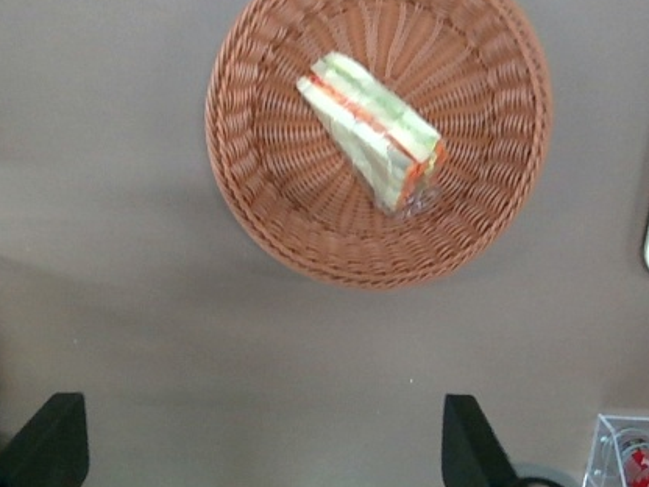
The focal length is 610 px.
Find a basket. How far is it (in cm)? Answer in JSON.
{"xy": [281, 191], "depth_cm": 56.7}
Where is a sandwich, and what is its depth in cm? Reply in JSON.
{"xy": [373, 131], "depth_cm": 46.6}
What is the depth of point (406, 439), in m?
0.644
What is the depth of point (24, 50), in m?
0.551
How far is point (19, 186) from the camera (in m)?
0.581
